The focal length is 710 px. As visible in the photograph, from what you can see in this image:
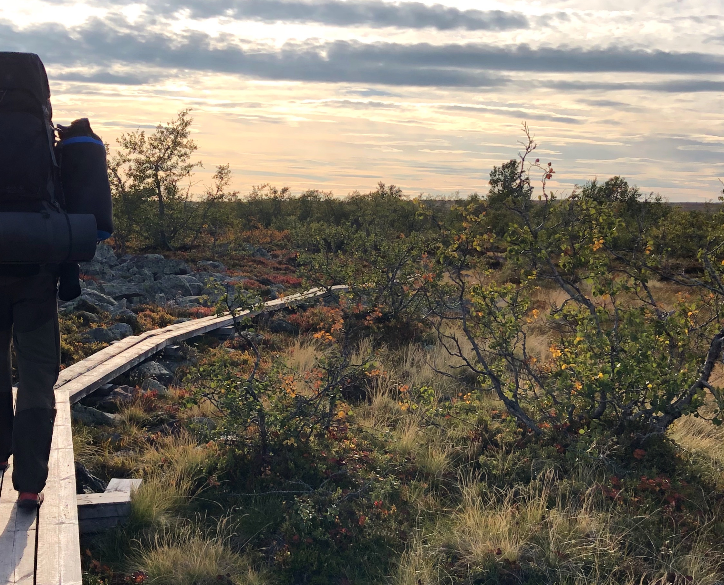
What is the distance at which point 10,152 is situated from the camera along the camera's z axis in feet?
12.9

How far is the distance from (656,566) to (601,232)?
2748 mm

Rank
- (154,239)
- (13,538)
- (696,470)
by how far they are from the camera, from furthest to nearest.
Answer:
(154,239), (696,470), (13,538)

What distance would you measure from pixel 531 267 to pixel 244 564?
3643mm

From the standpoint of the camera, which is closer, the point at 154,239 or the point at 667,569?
the point at 667,569

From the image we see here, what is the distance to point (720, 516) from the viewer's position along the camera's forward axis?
5.51 metres

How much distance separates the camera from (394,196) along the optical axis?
32.7 meters

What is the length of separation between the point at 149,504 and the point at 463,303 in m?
3.56

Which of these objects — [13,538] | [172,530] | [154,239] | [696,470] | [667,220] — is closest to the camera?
[13,538]

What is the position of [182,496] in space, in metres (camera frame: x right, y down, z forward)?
(-1.40, 1.60, 5.37)

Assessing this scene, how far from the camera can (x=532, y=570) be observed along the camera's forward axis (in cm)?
476

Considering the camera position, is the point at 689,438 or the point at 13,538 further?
the point at 689,438

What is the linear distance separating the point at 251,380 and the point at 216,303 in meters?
0.85

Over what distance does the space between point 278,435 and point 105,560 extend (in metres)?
1.95

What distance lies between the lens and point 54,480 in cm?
480

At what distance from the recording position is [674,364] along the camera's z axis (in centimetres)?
631

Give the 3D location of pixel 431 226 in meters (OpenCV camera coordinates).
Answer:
(1.68, -1.60, 18.11)

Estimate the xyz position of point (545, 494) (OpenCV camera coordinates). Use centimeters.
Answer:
(138, 154, 550)

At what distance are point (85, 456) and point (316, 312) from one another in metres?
6.96

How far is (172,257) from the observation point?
21.3 meters

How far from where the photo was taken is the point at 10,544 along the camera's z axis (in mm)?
3927

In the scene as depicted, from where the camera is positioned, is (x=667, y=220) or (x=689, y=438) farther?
(x=667, y=220)

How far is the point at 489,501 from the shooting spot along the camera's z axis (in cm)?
557
